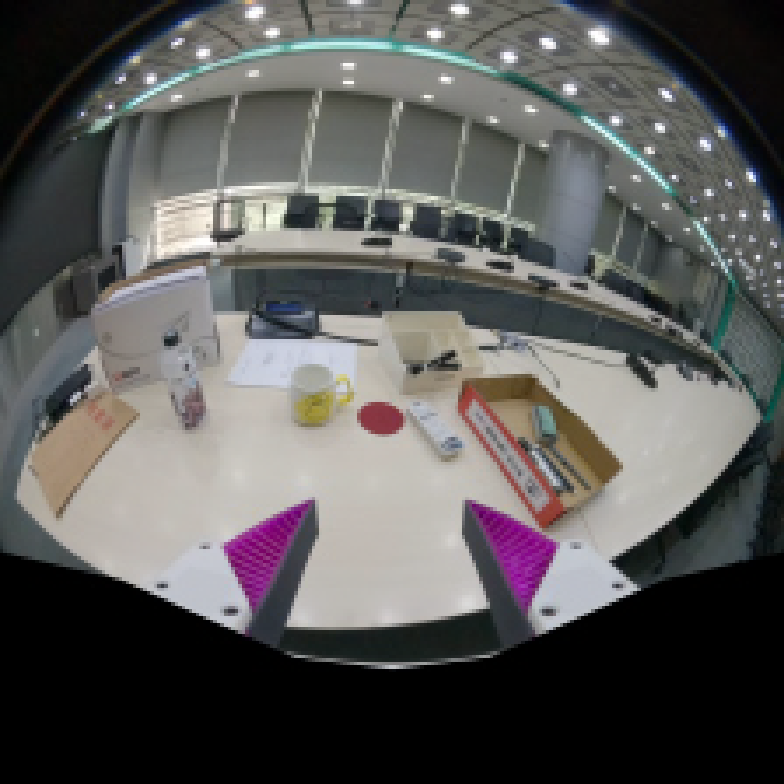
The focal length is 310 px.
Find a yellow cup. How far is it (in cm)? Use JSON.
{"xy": [313, 397], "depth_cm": 51.0}
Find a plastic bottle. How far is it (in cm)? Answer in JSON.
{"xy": [176, 362], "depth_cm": 40.2}
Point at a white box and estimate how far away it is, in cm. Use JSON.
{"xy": [404, 337], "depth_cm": 72.4}
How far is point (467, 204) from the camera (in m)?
5.042
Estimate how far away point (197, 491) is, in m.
0.391
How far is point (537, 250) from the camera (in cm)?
312.9
